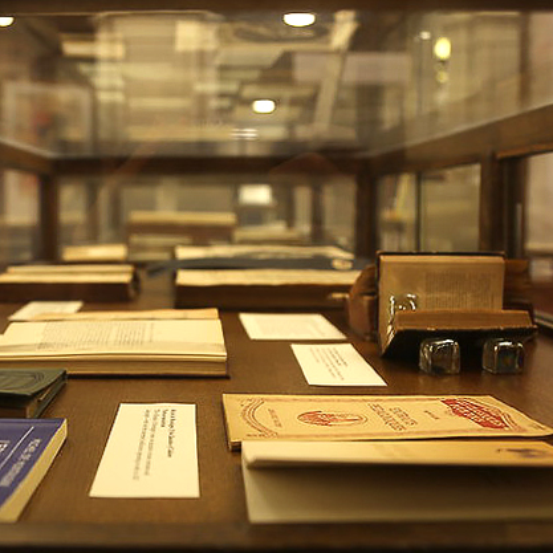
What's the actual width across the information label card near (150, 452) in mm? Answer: 64 millimeters.
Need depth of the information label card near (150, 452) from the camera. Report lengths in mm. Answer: 589 millimeters.
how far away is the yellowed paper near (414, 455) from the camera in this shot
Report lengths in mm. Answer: 514 millimeters.
